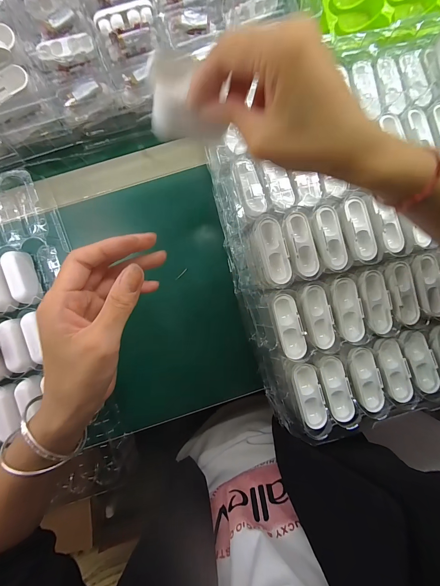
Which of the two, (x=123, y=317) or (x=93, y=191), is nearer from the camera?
(x=123, y=317)

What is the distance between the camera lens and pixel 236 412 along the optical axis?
44.4 centimetres

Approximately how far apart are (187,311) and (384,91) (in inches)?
13.41

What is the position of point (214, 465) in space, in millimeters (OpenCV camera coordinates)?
(-8, 247, 380)

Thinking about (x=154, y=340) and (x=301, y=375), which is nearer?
(x=301, y=375)

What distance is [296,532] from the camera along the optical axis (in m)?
0.22

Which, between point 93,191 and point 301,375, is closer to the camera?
point 301,375

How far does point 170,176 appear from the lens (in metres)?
0.34

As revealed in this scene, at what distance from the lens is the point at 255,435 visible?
38.2 cm

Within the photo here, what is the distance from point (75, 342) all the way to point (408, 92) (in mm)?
420

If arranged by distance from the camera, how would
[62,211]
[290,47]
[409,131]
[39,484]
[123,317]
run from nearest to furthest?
1. [290,47]
2. [123,317]
3. [39,484]
4. [409,131]
5. [62,211]

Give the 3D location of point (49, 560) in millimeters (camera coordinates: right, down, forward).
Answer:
(-157, 246, 245)

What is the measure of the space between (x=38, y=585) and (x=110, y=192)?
400 millimetres

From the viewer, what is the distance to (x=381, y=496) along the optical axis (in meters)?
0.18

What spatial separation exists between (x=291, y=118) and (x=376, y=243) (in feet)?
0.58

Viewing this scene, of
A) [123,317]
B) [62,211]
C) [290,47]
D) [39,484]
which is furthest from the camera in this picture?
[62,211]

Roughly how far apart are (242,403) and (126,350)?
8.87 inches

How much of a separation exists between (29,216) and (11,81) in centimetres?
13.7

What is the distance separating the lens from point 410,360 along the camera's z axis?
28.3 centimetres

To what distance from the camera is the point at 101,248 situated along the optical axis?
0.20m

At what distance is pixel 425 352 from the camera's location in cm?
28.1

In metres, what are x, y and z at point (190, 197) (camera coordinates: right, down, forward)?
(-0.039, -0.124, 0.345)

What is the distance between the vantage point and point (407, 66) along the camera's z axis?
30.2 centimetres
